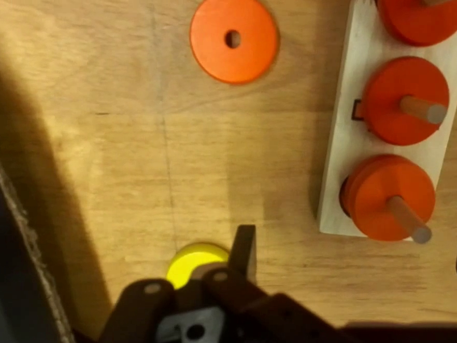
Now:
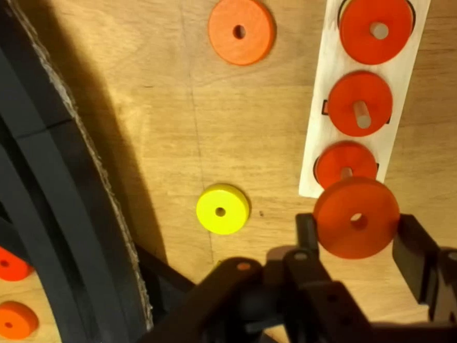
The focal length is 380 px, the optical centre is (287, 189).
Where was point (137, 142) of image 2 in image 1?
[83, 190]
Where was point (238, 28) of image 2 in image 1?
[231, 33]
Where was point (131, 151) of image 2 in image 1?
[74, 203]
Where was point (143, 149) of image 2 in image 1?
[91, 200]
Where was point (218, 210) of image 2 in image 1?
hidden
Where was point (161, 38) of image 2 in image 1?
[123, 48]
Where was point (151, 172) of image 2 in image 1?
[101, 231]
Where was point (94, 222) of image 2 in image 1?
[10, 311]
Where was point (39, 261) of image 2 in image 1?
out of view
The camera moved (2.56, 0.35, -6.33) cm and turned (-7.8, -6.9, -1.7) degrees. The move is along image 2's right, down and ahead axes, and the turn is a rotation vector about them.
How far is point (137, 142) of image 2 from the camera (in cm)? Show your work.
Match in image 1: (83, 190)
Lens distortion: small
With the camera's turn undone = (83, 190) rotated by (7.8, 6.9, 1.7) degrees = (138, 134)
Shift in y = 134 - 142 = -8 px, too small to triangulate
Depth ≈ 26.4 cm
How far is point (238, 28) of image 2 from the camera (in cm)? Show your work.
Match in image 1: (231, 33)
Lens distortion: small
With the camera's turn undone = (231, 33) rotated by (7.8, 6.9, 1.7) degrees = (281, -31)
Shift in y = -31 - 28 = -59 px
Pixels from centre = -31 - 189 = -220 px
Depth = (focal length · move down - pixels from centre · move ahead) / shift = (380 · 0.35 - (-220) · (-6.33)) / (-59) = (133 - 1392.6) / (-59) = -1259.6 / (-59) = 21.3 cm
